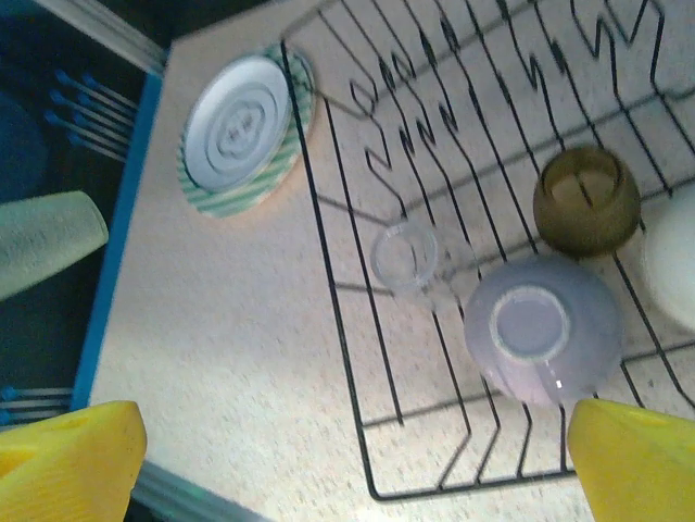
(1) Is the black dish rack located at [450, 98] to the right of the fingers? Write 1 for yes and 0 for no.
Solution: 1
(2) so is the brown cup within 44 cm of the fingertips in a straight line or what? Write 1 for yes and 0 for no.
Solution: 1
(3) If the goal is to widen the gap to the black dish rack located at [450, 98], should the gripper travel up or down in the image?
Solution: down
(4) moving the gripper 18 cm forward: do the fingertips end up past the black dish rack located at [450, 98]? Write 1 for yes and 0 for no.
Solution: 0
